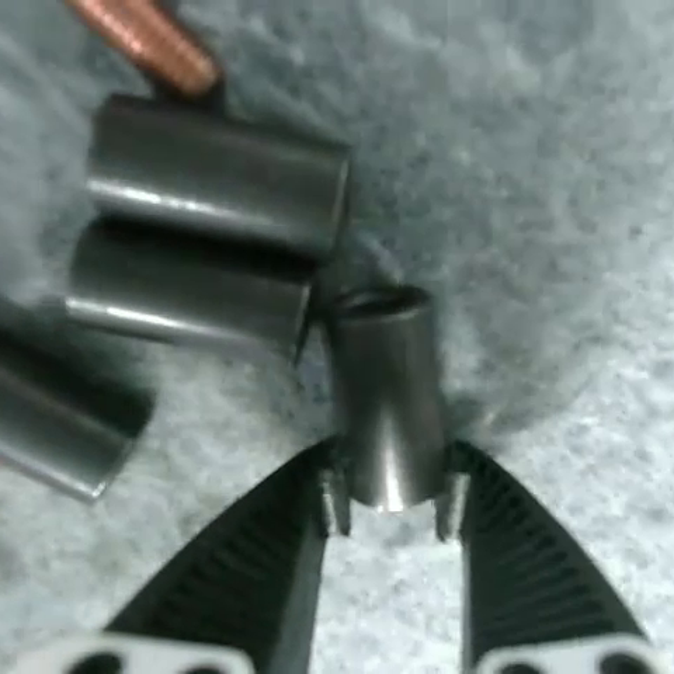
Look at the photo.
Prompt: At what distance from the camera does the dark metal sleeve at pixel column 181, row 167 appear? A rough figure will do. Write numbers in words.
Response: Nine centimetres

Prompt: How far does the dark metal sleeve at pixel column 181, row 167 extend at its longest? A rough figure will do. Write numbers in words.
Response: Three centimetres

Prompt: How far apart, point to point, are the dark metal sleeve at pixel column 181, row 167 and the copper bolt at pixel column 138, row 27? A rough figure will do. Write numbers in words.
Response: Two centimetres

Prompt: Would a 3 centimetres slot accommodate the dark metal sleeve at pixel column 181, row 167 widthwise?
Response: Yes

